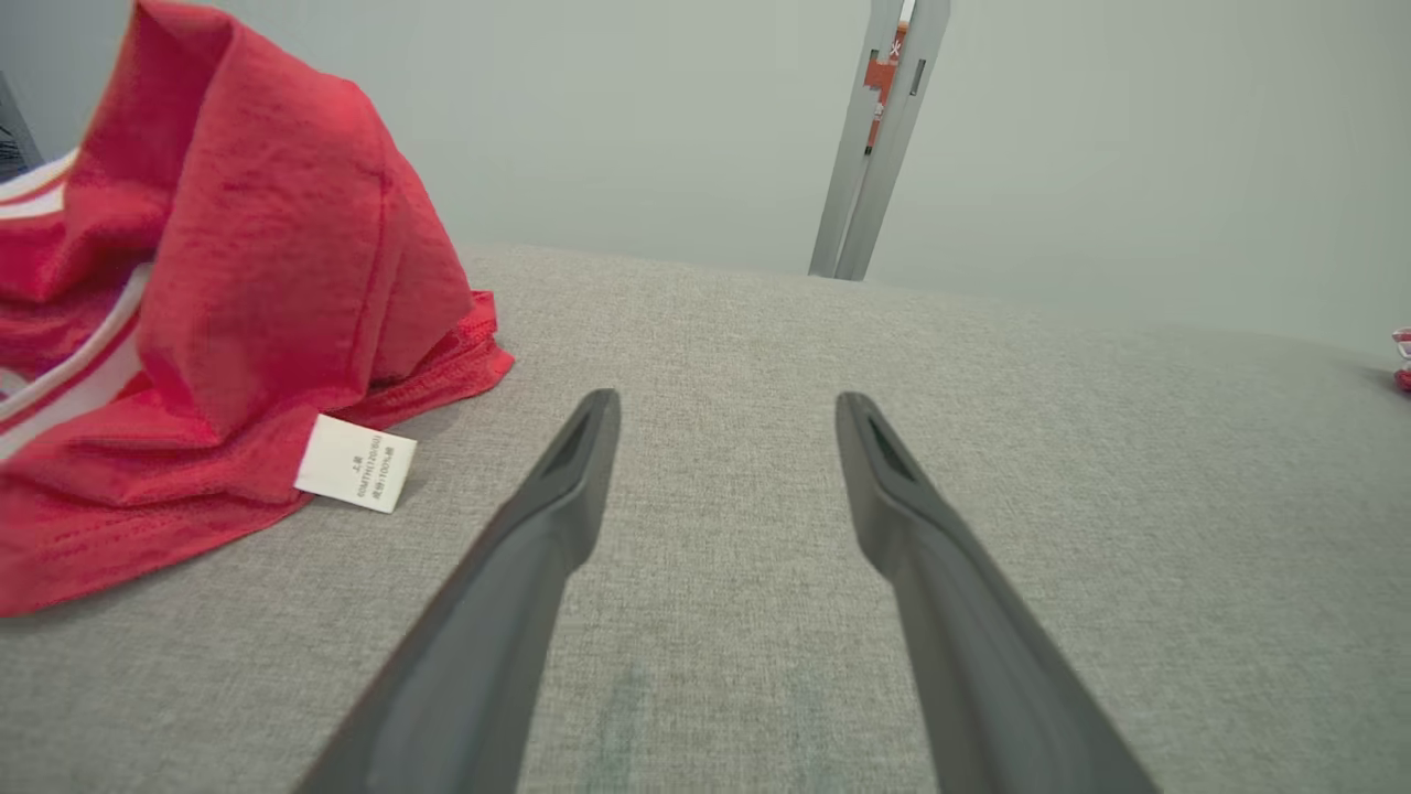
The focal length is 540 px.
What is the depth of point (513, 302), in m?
0.304
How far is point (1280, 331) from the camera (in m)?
0.763
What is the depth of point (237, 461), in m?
0.161
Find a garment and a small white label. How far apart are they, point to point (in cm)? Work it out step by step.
Garment: pixel (237, 299), depth ≈ 14.5 cm
Small white label: pixel (355, 464), depth ≈ 17.7 cm
Gap in the image plane ≈ 5.3 cm
Depth gap = 17.7 − 14.5 = 3.2 cm
Distance = √(gap in the image plane² + depth gap²) = √(5.3² + 3.2²) = 6.2 cm
